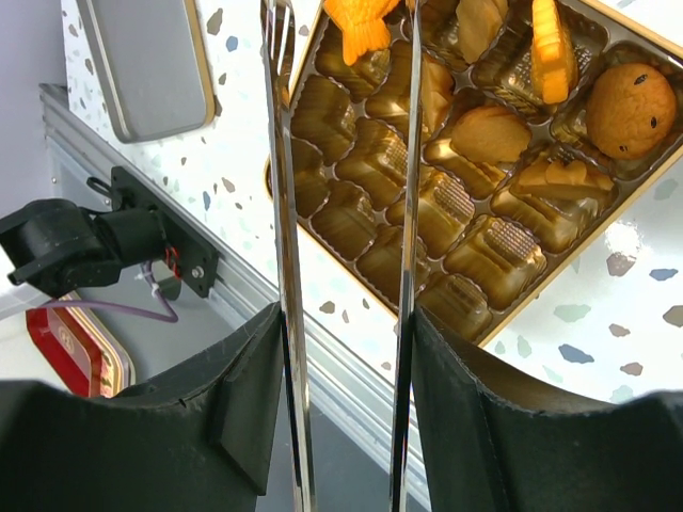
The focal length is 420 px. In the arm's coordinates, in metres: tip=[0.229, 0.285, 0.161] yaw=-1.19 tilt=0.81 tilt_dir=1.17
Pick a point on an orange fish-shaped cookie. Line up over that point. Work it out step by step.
Orange fish-shaped cookie: pixel (359, 20)
Spot straight below the gripper: (469, 241)
Gap right in the picture ≈ -0.056 m
Gap up in the picture ≈ 0.111 m
Picture right, in the arm's axes = (cos(yaw), sin(yaw)) = (cos(-1.19), sin(-1.19)) = (0.372, -0.928)
Picture up, in the arm's axes = (-sin(yaw), cos(yaw)) = (0.928, 0.372)
Move = gap right × picture right + gap up × picture up = -0.056 × (0.372, -0.928) + 0.111 × (0.928, 0.372) = (0.082, 0.093) m
New position = tip + move = (0.229, 0.285) + (0.082, 0.093) = (0.311, 0.378) m
Distance to move = √(0.082² + 0.093²) = 0.124 m
Lined up to begin with (within 0.02 m)? 0.124 ≥ 0.02, so no
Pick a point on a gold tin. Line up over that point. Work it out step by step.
Gold tin: pixel (494, 245)
Spot straight below the gripper: (469, 241)
Gap right in the picture ≈ 0.006 m
Gap up in the picture ≈ -0.009 m
Picture right, in the arm's axes = (cos(yaw), sin(yaw)) = (cos(-1.19), sin(-1.19)) = (0.372, -0.928)
Picture up, in the arm's axes = (-sin(yaw), cos(yaw)) = (0.928, 0.372)
Move = gap right × picture right + gap up × picture up = 0.006 × (0.372, -0.928) + (-0.009) × (0.928, 0.372) = (-0.006, -0.009) m
New position = tip + move = (0.229, 0.285) + (-0.006, -0.009) = (0.223, 0.276) m
Distance to move = √((-0.006)² + (-0.009)²) = 0.011 m
Lined up to begin with (within 0.02 m)? 0.011 < 0.02, so yes
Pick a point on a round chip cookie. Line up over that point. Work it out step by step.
Round chip cookie: pixel (632, 101)
Spot straight below the gripper: (469, 241)
Gap right in the picture ≈ 0.064 m
Gap up in the picture ≈ 0.072 m
Picture right, in the arm's axes = (cos(yaw), sin(yaw)) = (cos(-1.19), sin(-1.19)) = (0.372, -0.928)
Picture up, in the arm's axes = (-sin(yaw), cos(yaw)) = (0.928, 0.372)
Move = gap right × picture right + gap up × picture up = 0.064 × (0.372, -0.928) + 0.072 × (0.928, 0.372) = (0.091, -0.033) m
New position = tip + move = (0.229, 0.285) + (0.091, -0.033) = (0.320, 0.252) m
Distance to move = √(0.091² + (-0.033)²) = 0.097 m
Lined up to begin with (within 0.02 m)? 0.097 ≥ 0.02, so no
